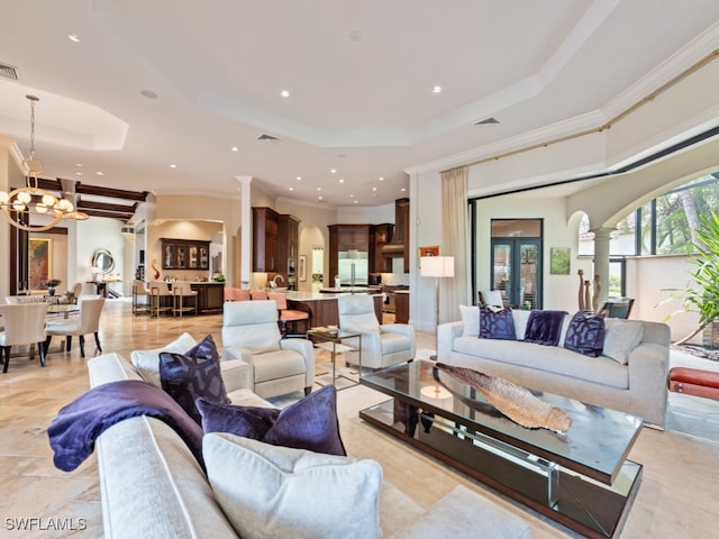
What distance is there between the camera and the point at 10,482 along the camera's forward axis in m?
2.06

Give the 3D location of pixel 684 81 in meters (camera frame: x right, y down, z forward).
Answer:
(3.18, -1.84, 3.32)

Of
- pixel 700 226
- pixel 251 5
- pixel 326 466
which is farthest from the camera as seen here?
pixel 700 226

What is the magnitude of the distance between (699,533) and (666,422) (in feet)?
5.11

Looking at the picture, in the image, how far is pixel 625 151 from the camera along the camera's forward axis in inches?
166

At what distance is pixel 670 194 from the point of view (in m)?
6.70

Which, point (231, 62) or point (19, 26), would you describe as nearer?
point (19, 26)

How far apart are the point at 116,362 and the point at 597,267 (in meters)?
8.08

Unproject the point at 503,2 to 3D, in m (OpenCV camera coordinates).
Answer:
(1.24, -2.29, 2.92)

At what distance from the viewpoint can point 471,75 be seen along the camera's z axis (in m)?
4.05

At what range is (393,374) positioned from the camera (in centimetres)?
307

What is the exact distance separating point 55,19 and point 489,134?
17.0 ft

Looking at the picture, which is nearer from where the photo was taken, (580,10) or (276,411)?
(276,411)

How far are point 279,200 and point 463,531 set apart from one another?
10.1 m

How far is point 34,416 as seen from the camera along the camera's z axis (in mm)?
2986

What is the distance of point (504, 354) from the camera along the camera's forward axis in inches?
147

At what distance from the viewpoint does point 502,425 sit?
2.06 meters

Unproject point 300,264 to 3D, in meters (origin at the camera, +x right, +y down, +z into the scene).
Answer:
(-1.92, -0.16, 11.07)

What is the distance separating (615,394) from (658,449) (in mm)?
516

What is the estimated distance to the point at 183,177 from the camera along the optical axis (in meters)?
8.20

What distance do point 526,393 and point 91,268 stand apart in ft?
54.8

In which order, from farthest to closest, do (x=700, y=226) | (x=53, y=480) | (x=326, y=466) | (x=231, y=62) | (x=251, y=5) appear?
(x=700, y=226), (x=231, y=62), (x=251, y=5), (x=53, y=480), (x=326, y=466)
